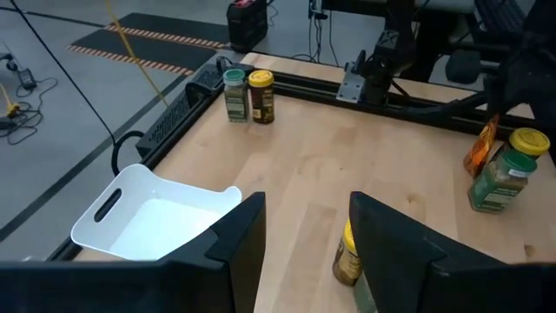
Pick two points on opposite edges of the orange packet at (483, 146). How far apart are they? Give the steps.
Physical size ≈ 9.0 cm
Edges: (468, 171), (497, 125)
Size in the image = √((497 − 468)² + (171 − 125)²) = 54 px
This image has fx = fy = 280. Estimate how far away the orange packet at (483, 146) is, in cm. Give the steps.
Depth = focal length × physical size / size in the image = 280 × 9.0 / 54 = 46.7 cm
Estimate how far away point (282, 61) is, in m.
0.822
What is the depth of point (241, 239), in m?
0.068
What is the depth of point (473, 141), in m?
0.585
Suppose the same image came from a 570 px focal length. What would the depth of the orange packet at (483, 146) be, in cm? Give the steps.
Depth = focal length × physical size / size in the image = 570 × 9.0 / 54 = 95.0 cm
